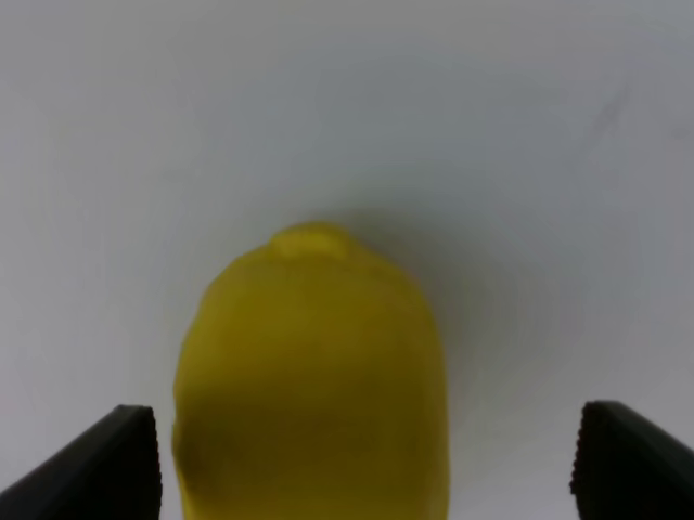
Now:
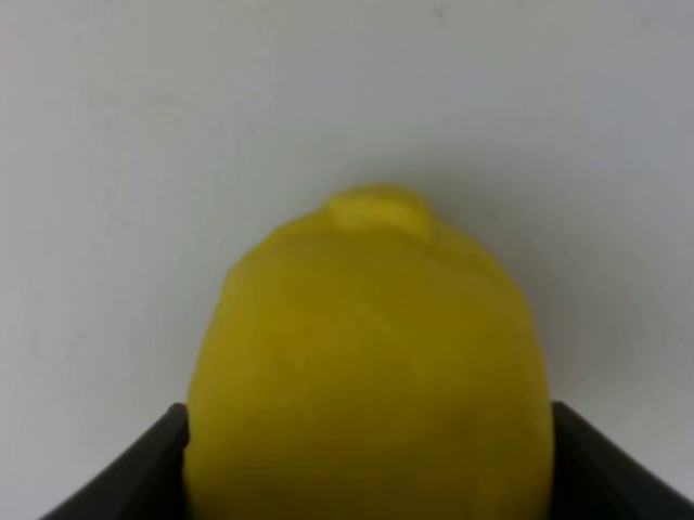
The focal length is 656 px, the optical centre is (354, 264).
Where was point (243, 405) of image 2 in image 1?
[242, 372]
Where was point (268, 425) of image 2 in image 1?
[261, 383]
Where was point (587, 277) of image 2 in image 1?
[511, 281]
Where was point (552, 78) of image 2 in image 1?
[466, 129]
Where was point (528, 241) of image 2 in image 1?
[462, 255]
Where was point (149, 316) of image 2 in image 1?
[161, 340]
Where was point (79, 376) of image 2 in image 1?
[106, 395]
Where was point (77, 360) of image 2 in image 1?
[104, 381]
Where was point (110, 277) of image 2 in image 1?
[128, 310]
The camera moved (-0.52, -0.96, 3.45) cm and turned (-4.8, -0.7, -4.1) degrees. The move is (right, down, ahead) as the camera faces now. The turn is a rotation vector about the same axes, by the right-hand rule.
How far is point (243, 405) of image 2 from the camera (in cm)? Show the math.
Same point in image 1: (242, 372)
Lens distortion: small
With the camera's turn undone = (242, 372) rotated by (4.8, 0.7, 4.1) degrees = (246, 308)
Parallax in y = 308 - 405 = -97 px
Pixels from centre = 308 - 264 = 44 px
Depth = (focal length * move down - pixels from centre * move ahead) / parallax = (656 * (-0.96) - 44 * 3.45) / (-97) = (-629.76 - 151.8) / (-97) = -781.56 / (-97) = 8.1 cm
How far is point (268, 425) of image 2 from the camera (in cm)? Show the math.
Same point in image 1: (261, 383)
Lens distortion: small
With the camera's turn undone = (261, 383) rotated by (4.8, 0.7, 4.1) degrees = (264, 320)
Parallax in y = 320 - 425 = -105 px
Pixels from centre = 320 - 264 = 56 px
Depth = (focal length * move down - pixels from centre * move ahead) / parallax = (656 * (-0.96) - 56 * 3.45) / (-105) = (-629.76 - 193.2) / (-105) = -822.96 / (-105) = 7.8 cm
